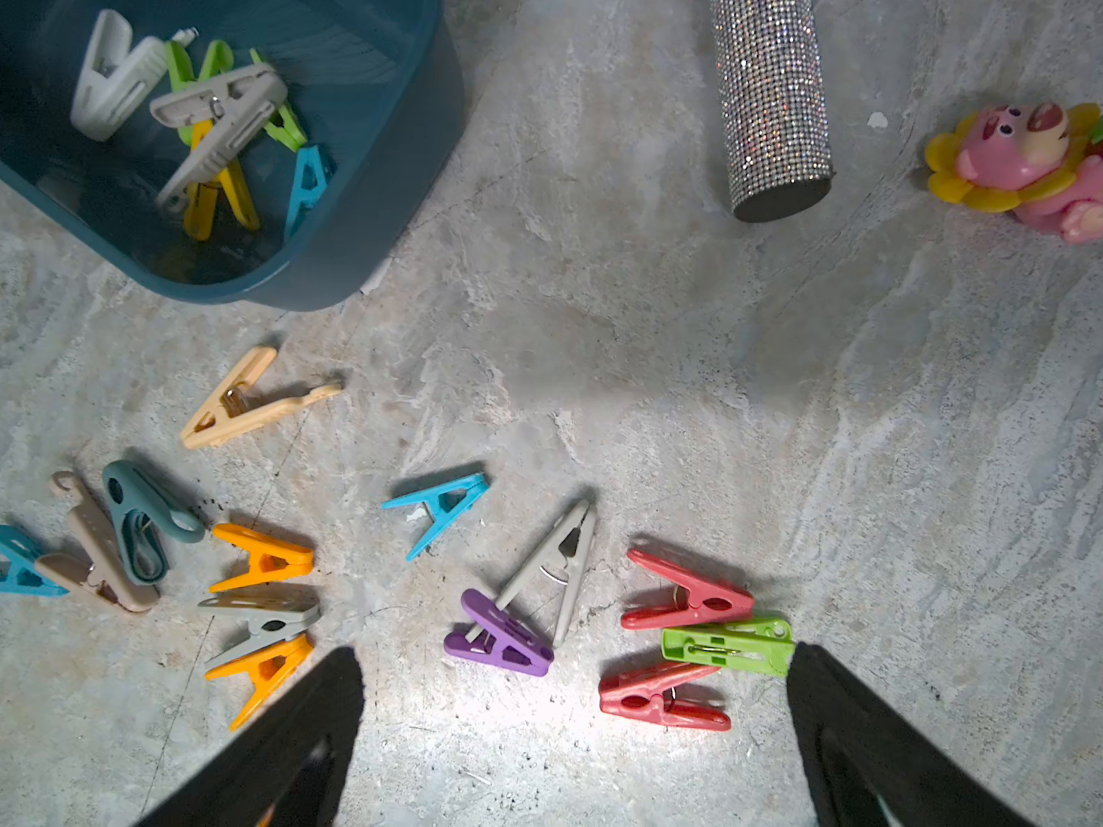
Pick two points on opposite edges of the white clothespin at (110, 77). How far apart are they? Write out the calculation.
True span ~ 5.1 cm
Opposite edges: (78, 129), (132, 43)
Span in the image = sqrt((132 - 78)**2 + (129 - 43)**2) = 102 px
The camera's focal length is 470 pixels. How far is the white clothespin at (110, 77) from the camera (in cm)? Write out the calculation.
Depth = focal length * true span / span in the image = 470 * 5.1 / 102 = 23.5 cm
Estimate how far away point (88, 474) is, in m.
0.235
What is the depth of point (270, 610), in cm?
21.3
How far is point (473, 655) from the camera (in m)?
0.208
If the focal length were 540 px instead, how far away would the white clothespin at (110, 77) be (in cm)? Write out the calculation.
Depth = focal length * true span / span in the image = 540 * 5.1 / 102 = 27.0 cm
